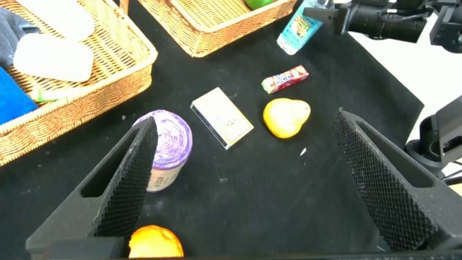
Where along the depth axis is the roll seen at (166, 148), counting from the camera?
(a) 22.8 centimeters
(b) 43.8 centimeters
a
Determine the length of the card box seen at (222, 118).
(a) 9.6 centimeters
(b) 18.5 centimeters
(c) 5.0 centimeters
a
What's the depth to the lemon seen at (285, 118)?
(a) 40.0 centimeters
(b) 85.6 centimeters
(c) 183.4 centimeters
a
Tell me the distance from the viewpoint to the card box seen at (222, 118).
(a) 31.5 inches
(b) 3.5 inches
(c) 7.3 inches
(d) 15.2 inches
d
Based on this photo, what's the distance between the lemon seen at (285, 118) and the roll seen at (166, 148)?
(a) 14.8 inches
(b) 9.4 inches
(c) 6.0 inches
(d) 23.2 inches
b
